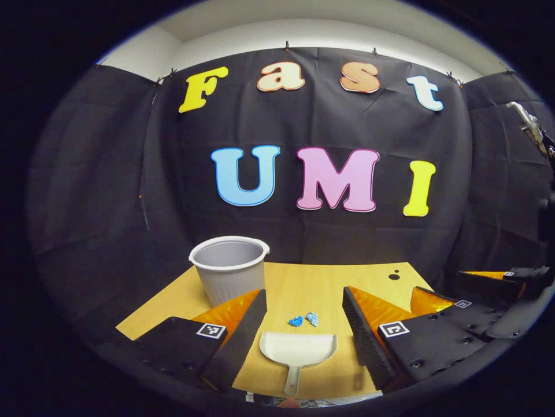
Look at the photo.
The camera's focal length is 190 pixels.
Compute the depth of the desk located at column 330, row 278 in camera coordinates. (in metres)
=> Looks like 0.669m.
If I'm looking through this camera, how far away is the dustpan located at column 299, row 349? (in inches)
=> Its depth is about 12.9in.
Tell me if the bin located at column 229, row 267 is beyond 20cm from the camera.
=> Yes.
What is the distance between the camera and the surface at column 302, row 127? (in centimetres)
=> Looks like 66.5cm.
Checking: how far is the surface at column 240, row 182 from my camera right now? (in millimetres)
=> The camera is 757mm from the surface at column 240, row 182.
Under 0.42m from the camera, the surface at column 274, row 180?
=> No.
